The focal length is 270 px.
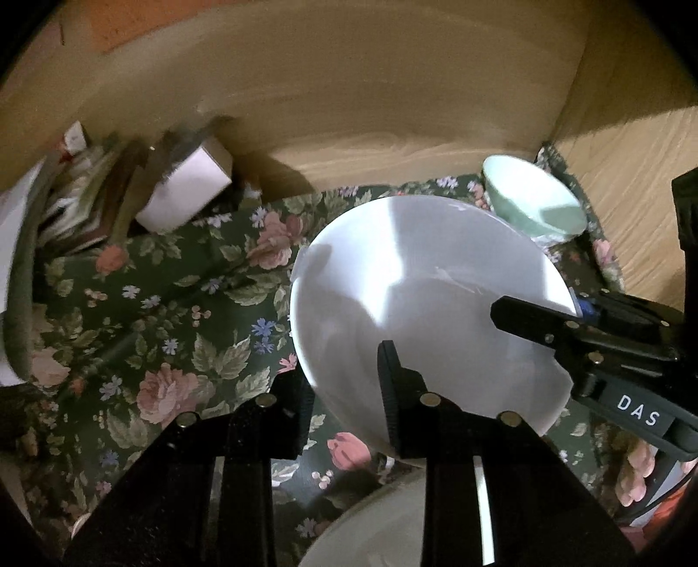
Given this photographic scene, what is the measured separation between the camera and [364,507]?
0.325 ft

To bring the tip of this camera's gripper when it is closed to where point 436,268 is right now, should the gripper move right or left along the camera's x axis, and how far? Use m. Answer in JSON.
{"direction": "right", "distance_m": 0.056}

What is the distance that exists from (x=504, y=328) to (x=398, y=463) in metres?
0.104

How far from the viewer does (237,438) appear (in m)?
0.060

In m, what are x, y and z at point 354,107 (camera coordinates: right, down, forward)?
(0.006, -0.154, 0.202)

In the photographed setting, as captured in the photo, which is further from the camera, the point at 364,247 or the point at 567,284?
the point at 567,284

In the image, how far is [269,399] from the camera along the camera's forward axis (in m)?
0.077

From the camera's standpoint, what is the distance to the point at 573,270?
232 mm

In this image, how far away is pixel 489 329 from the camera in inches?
5.70

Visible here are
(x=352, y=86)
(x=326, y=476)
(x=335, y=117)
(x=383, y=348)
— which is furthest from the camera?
(x=335, y=117)

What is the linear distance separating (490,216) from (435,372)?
96 millimetres

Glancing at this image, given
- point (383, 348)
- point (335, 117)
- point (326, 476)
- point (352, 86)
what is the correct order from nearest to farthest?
point (383, 348)
point (326, 476)
point (352, 86)
point (335, 117)

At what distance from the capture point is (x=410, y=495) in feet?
0.334

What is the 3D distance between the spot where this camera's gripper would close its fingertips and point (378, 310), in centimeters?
3.1

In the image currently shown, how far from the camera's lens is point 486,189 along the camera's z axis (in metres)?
0.256

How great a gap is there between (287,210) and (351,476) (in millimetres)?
192

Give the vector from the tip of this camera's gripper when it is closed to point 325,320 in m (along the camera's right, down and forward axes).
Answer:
(-0.011, -0.016, -0.005)

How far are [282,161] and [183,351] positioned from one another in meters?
0.185

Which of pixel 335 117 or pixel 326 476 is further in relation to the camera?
pixel 335 117

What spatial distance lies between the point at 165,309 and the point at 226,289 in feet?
0.180

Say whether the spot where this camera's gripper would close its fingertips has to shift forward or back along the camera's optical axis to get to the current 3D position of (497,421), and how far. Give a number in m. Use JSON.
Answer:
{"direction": "back", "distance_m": 0.068}

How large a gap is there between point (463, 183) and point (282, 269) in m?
0.243

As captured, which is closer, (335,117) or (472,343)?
(472,343)

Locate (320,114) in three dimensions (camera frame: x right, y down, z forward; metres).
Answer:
(-0.024, -0.145, 0.199)

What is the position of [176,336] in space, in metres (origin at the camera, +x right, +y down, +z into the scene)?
(-0.132, 0.042, 0.171)

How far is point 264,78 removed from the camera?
0.508ft

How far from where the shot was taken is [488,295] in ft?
0.503
